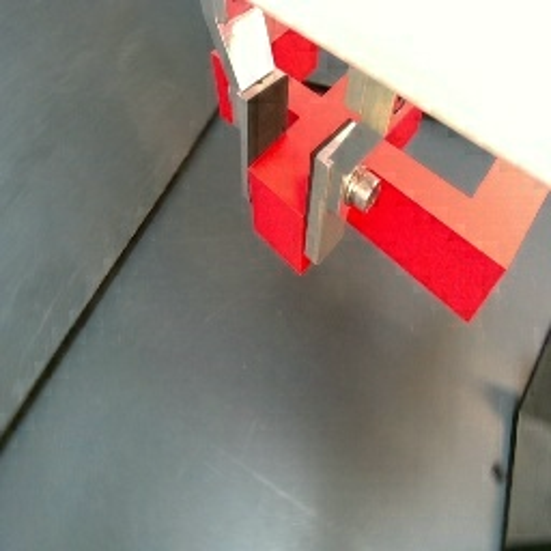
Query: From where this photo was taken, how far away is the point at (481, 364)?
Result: 20.0cm
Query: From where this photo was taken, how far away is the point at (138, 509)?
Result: 19.0cm
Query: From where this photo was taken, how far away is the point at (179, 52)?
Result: 31.0cm
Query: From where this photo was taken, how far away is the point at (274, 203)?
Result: 15.1cm
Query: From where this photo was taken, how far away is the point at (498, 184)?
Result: 14.4cm
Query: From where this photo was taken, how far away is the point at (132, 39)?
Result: 28.3cm
